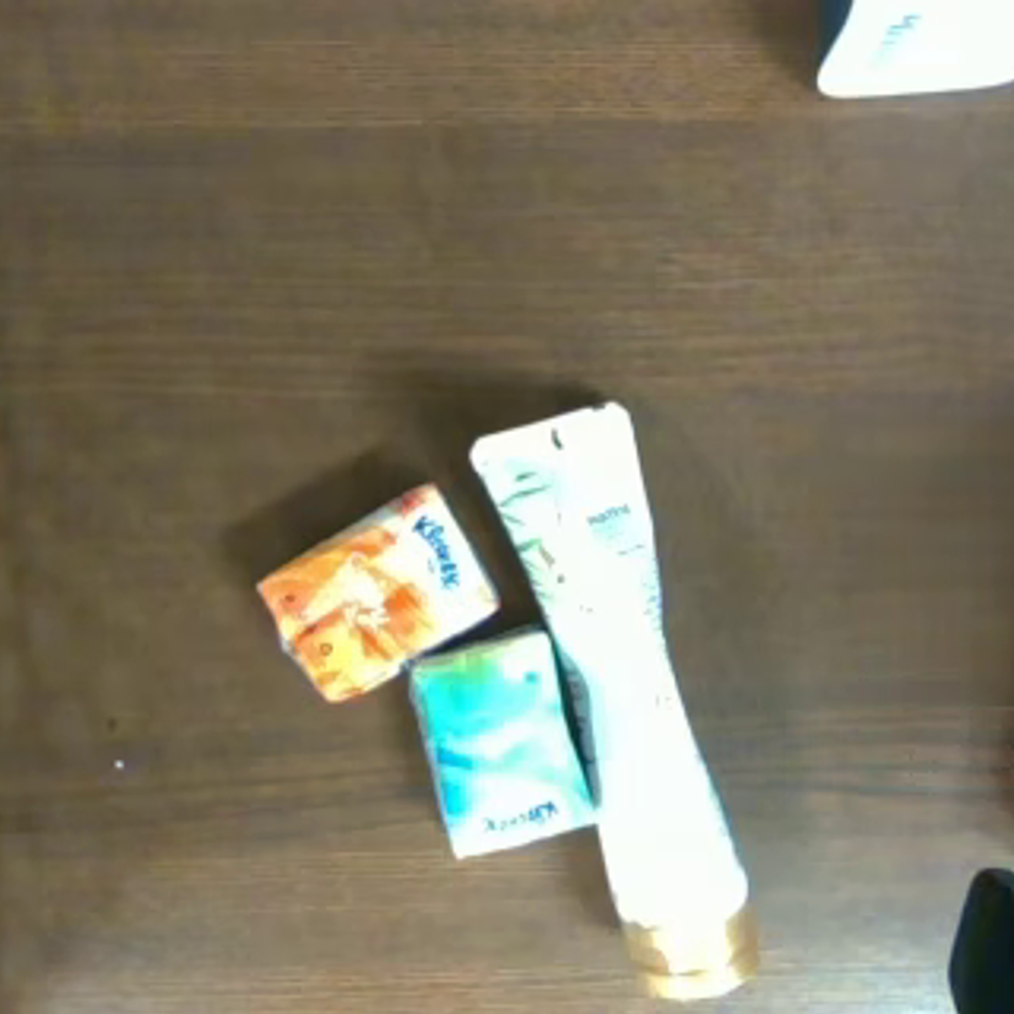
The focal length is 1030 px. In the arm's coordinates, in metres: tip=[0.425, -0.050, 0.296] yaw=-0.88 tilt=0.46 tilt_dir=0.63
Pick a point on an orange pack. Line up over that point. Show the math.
Orange pack: pixel (385, 587)
Spot straight below the gripper: (427, 667)
Error right in the image ≈ -0.015 m
Error up in the image ≈ 0.028 m
Image right, in the arm's axes = (cos(yaw), sin(yaw)) = (cos(-0.88), sin(-0.88)) = (0.637, -0.771)
Image up, in the arm's axes = (-sin(yaw), cos(yaw)) = (0.771, 0.637)
Move = error right × image right + error up × image up = -0.015 × (0.637, -0.771) + 0.028 × (0.771, 0.637) = (0.012, 0.029) m
Goal = tip + move = (0.425, -0.050) + (0.012, 0.029) = (0.437, -0.021) m
Length of the move = √(0.012² + 0.029²) = 0.031 m
Lined up before the move (within 0.02 m)? 0.031 ≥ 0.02, so no
